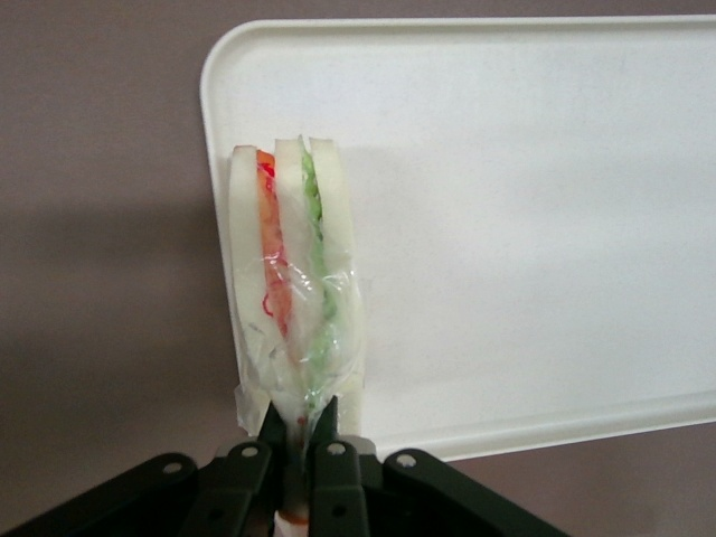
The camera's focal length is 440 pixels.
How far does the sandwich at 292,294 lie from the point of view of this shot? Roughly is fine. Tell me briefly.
From the viewpoint of this photo, the sandwich at 292,294 is 15 cm away.
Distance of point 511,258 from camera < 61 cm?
Yes
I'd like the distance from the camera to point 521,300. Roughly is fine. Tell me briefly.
Point 521,300 sits 28 cm from the camera.
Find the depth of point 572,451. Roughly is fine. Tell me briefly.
The z-distance from the camera to point 572,451 is 32 cm.
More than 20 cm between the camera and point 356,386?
No
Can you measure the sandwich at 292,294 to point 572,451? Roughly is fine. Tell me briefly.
From the sandwich at 292,294 to point 572,451 it is 28 cm.
